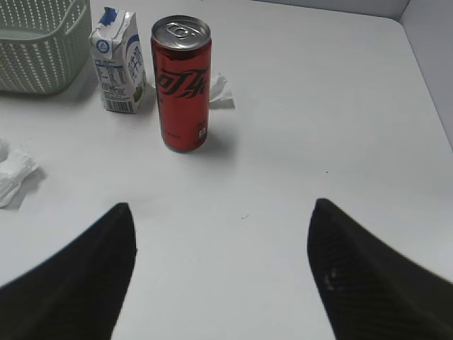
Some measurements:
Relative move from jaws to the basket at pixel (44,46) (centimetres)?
Should be 19 centimeters left, 3 centimeters up and 29 centimeters forward.
